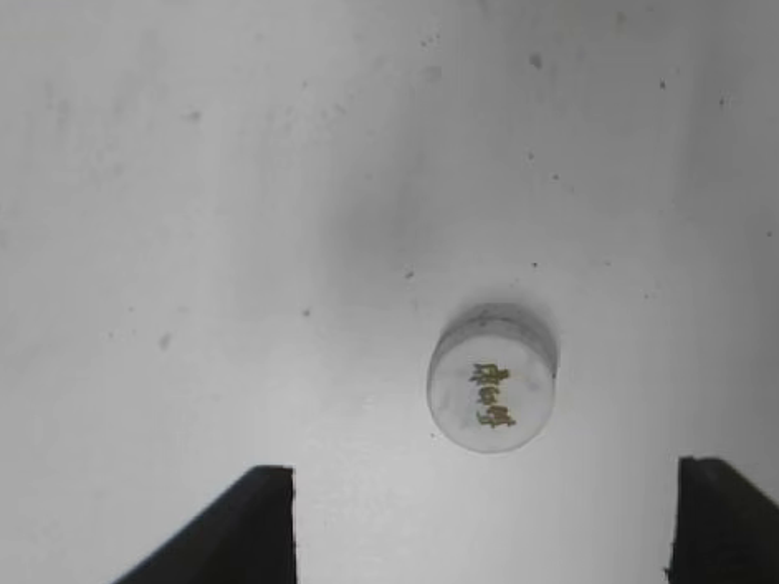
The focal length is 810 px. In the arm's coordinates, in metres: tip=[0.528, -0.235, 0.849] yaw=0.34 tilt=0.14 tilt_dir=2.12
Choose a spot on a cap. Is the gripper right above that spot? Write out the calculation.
Cap: pixel (492, 381)
Where the gripper would land: (493, 389)
Gap right in the image ≈ -0.001 m
Gap up in the image ≈ 0.001 m
Image right, in the arm's axes = (cos(yaw), sin(yaw)) = (cos(0.34), sin(0.34)) = (0.943, 0.333)
Image up, in the arm's axes = (-sin(yaw), cos(yaw)) = (-0.333, 0.943)
Move = gap right * image right + gap up * image up = -0.001 * (0.943, 0.333) + 0.001 * (-0.333, 0.943) = (-0.001, 0.001) m
Target = tip + move = (0.528, -0.235) + (-0.001, 0.001) = (0.527, -0.234) m
Length of the move = sqrt((-0.001)^2 + 0.001^2) = 0.001 m
Lined up (within 0.02 m)? 0.001 < 0.02, so yes
